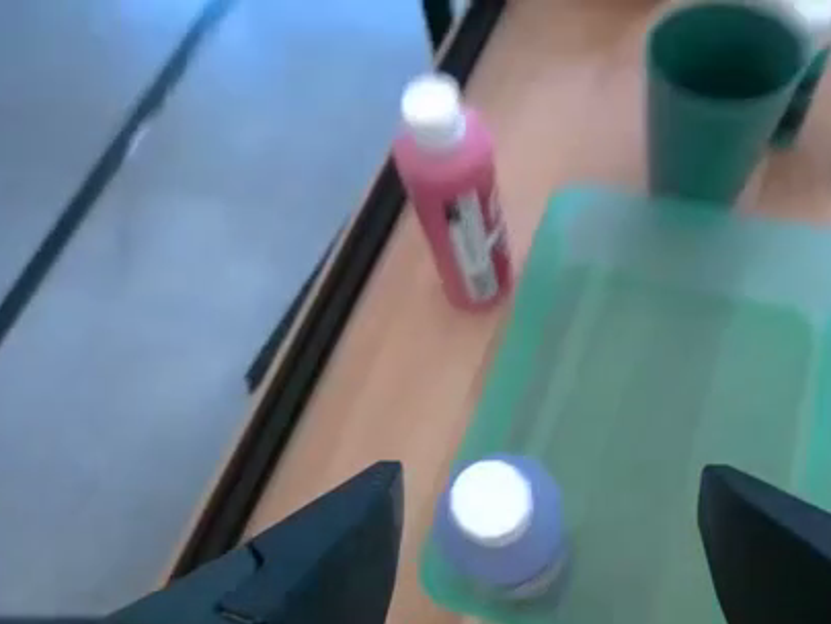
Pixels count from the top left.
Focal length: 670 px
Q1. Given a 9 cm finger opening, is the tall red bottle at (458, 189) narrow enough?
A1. Yep.

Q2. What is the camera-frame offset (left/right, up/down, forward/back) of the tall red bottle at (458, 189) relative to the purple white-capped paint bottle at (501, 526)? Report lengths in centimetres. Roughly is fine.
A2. 2 cm left, then 15 cm up, then 11 cm forward.

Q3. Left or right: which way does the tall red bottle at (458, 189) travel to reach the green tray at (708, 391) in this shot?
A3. Right.

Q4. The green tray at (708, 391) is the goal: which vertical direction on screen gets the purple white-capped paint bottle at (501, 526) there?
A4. Up.

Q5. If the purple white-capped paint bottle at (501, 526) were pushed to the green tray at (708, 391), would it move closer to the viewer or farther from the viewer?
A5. Farther.

